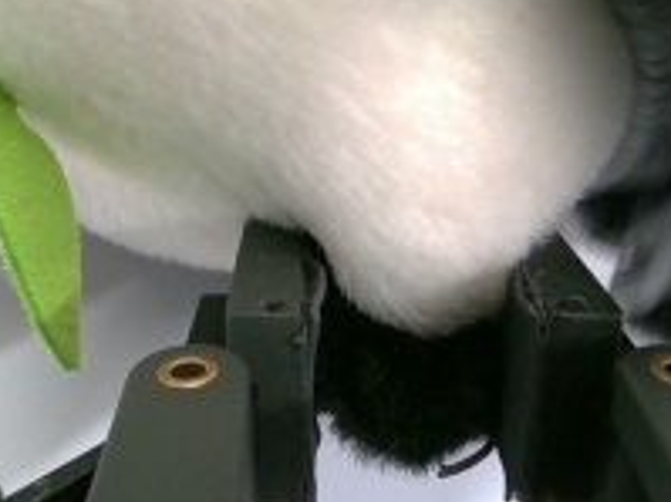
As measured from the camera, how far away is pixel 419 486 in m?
0.154

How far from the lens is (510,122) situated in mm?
83

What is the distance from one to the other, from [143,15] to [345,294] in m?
0.045

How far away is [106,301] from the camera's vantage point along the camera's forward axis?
14.3 cm

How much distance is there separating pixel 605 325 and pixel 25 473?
0.095 metres

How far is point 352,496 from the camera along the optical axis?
5.76 inches

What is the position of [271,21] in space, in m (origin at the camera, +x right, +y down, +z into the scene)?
(-0.008, -0.029, 0.091)

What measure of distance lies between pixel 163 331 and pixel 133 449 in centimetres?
8.8

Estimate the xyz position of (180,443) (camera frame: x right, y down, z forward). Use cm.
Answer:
(-1.3, 1.6, 6.1)

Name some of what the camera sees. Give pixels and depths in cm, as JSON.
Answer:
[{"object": "white belly", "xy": [288, 32], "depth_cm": 9.1}, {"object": "green felt leaf", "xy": [18, 203], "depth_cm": 9.1}]

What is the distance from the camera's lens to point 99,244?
0.482 feet

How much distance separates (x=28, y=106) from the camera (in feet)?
0.312

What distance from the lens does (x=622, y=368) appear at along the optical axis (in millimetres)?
71

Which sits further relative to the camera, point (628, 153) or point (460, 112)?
point (628, 153)

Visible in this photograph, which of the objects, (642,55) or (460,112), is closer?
(460,112)

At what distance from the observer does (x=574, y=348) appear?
0.075m

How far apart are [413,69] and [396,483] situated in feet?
0.329
